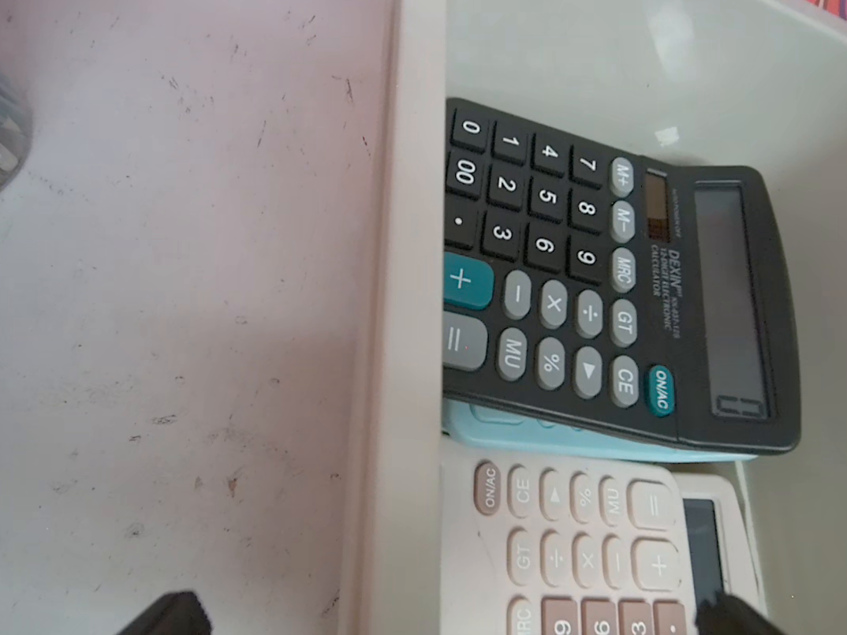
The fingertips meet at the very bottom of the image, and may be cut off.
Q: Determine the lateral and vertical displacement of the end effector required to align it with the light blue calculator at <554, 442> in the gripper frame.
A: The in-plane displacement from the gripper axis to the light blue calculator at <554, 442> amounts to 0.043 meters to the right and 0.044 meters down.
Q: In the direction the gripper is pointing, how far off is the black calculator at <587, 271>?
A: Only counting the approach direction, the black calculator at <587, 271> is forward of the fingertip plane by 0.127 meters.
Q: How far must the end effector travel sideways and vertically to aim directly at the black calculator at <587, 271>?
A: To line the gripper up with the black calculator at <587, 271>, it should move 0.054 meters to the right and 0.014 meters up.
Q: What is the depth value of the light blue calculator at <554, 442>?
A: Measured from the camera, the light blue calculator at <554, 442> is 0.208 meters away.
